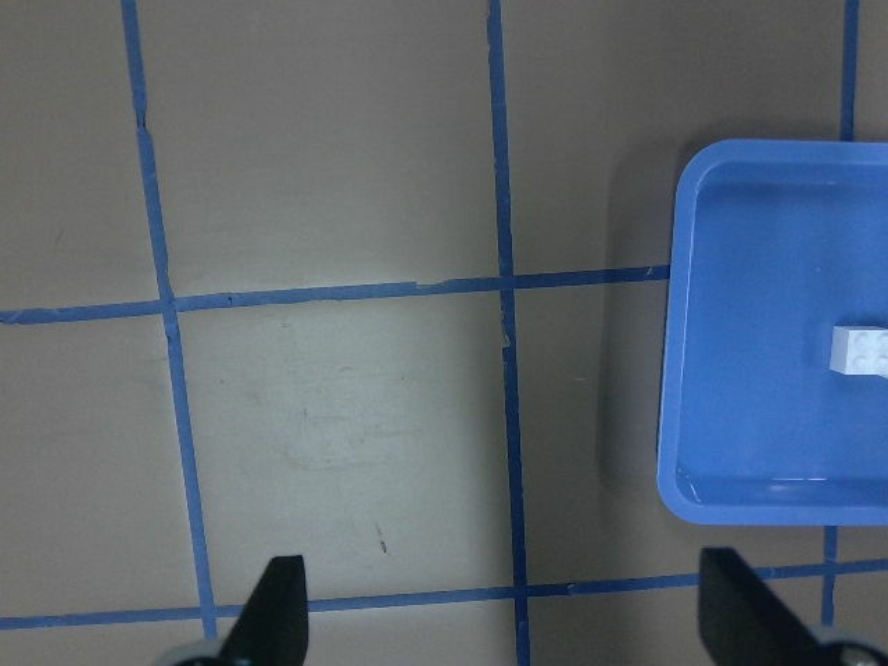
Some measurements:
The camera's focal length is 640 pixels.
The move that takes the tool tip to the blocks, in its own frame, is 11 inches right, 0 inches up and 12 inches forward.
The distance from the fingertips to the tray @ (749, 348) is 15 inches.
